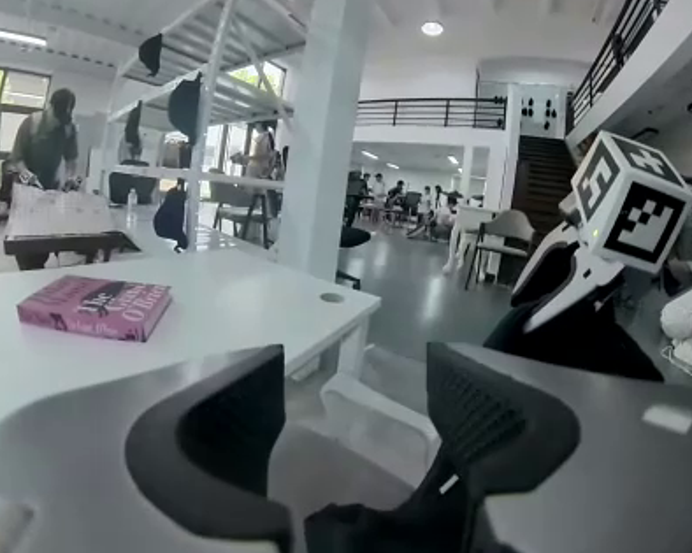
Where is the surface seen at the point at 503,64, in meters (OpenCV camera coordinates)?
(4.231, -5.496, 4.881)

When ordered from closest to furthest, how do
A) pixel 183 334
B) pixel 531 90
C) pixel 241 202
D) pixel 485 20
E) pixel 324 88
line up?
pixel 183 334, pixel 324 88, pixel 241 202, pixel 485 20, pixel 531 90

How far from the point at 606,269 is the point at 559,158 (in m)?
6.037

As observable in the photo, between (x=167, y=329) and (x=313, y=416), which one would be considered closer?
(x=167, y=329)

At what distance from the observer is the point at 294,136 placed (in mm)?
1136

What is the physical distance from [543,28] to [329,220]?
7937 millimetres

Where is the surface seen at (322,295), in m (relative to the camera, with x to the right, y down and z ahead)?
(-0.060, 0.050, 0.681)

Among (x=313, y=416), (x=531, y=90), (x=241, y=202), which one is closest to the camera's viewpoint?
(x=313, y=416)

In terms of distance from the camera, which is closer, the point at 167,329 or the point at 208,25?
the point at 167,329

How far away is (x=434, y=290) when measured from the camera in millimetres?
2354

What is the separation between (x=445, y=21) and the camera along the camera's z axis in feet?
15.570

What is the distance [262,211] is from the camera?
2.064m

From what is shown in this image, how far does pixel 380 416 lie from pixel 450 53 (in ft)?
26.483

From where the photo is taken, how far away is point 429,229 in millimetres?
5624

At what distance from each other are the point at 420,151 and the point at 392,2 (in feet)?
13.543

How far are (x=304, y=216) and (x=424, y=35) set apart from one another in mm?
7738

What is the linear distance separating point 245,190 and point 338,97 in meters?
1.177

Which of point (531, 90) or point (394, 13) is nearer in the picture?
point (394, 13)

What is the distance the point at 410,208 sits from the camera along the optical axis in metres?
6.200

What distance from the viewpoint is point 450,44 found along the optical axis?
16.361 feet

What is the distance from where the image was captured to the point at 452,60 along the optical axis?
16.927ft

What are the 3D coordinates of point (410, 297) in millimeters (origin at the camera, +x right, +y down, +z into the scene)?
(520, 181, 2155)

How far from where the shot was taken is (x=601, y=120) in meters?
2.473
